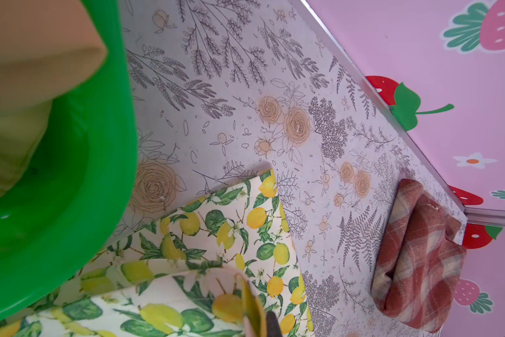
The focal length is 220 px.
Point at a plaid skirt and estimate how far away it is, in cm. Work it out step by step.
Location: (418, 263)
Opposite edges: (401, 322), (437, 203)
Size in pixels = sqrt((437 - 401)^2 + (322 - 203)^2) = 124 px
Physical size: about 19.7 cm
Distance from the camera = focal length * physical size / size in pixels = 220 * 19.7 / 124 = 35.0 cm
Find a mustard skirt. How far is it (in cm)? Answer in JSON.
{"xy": [8, 58], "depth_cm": 6.3}
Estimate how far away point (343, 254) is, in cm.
32.6
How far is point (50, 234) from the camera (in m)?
0.087
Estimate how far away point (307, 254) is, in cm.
28.6
